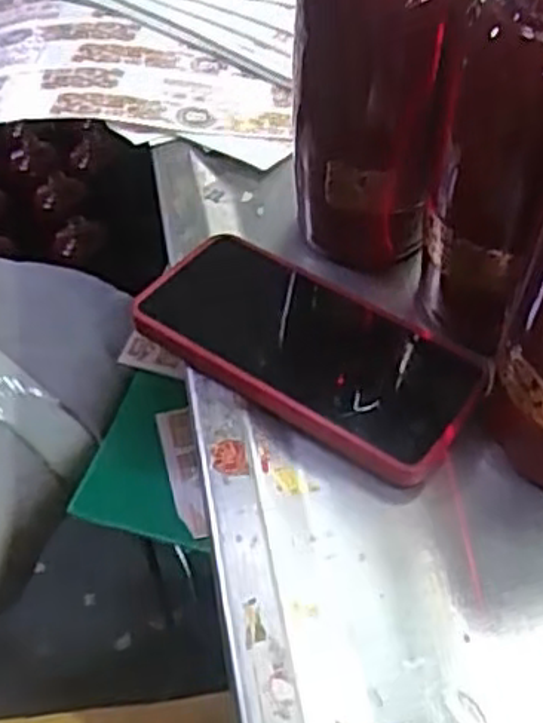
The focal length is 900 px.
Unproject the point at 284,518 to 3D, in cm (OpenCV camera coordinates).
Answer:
(0.5, 6.8, 38.8)

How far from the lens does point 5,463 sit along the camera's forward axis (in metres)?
0.72

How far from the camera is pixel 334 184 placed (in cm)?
45.5

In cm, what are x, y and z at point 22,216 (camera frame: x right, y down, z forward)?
(-34.4, -20.1, 124.0)

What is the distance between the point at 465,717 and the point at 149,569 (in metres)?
0.86

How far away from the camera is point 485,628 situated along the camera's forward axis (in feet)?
1.17

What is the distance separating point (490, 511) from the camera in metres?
0.40

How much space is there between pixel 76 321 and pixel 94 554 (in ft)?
1.48

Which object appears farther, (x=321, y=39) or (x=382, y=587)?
(x=321, y=39)

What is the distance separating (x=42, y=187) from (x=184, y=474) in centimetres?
67.9

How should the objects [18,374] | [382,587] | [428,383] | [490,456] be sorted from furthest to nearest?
[18,374] > [428,383] > [490,456] > [382,587]

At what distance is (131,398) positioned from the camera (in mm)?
769

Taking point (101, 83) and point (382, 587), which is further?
point (101, 83)

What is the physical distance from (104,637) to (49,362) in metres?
0.48

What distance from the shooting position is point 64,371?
0.78m

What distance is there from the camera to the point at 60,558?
3.805 ft

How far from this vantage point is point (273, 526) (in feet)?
1.26

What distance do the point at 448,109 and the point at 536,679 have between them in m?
0.25

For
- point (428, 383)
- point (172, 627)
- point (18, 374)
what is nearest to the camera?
point (428, 383)

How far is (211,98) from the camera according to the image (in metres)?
0.60

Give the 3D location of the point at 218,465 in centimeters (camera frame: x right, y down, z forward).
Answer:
(-2.4, 4.7, 40.6)

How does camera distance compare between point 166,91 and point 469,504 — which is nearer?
point 469,504

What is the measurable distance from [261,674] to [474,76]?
0.26m
